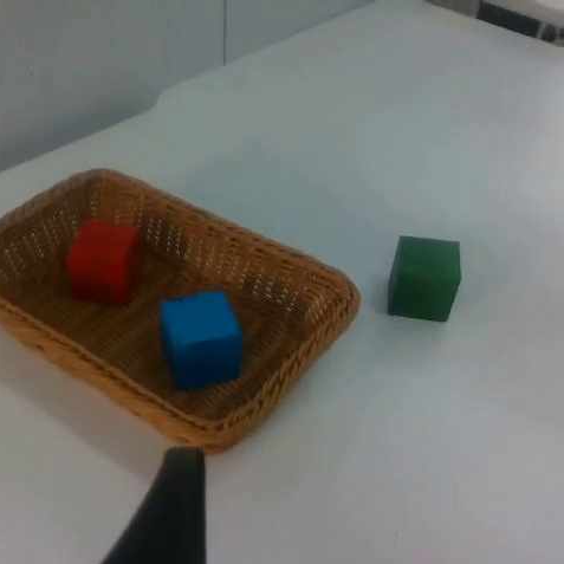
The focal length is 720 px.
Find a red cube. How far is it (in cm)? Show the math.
Pixel: (105, 254)
Opposite edges: (98, 302), (107, 224)
Apparent span = √((107 − 98)² + (302 − 224)²) = 79 px
Actual span ≈ 6.6 cm
Distance from the camera = focal length × actual span ÷ apparent span = 720 × 6.6 ÷ 79 = 60.2 cm
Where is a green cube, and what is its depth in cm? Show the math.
Pixel: (426, 272)
Opposite edges: (420, 318), (429, 239)
Apparent span = √((429 − 420)² + (318 − 239)²) = 80 px
Actual span ≈ 6.7 cm
Distance from the camera = focal length × actual span ÷ apparent span = 720 × 6.7 ÷ 80 = 60.3 cm
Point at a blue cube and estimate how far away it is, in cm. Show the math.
Pixel: (202, 342)
Opposite edges: (192, 296), (212, 385)
Apparent span = √((212 − 192)² + (385 − 296)²) = 91 px
Actual span ≈ 6.9 cm
Distance from the camera = focal length × actual span ÷ apparent span = 720 × 6.9 ÷ 91 = 54.6 cm
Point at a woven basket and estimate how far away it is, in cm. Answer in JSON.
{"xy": [295, 302], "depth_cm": 58.5}
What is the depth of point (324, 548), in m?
0.463
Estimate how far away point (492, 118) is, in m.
0.872
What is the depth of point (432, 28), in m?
1.076
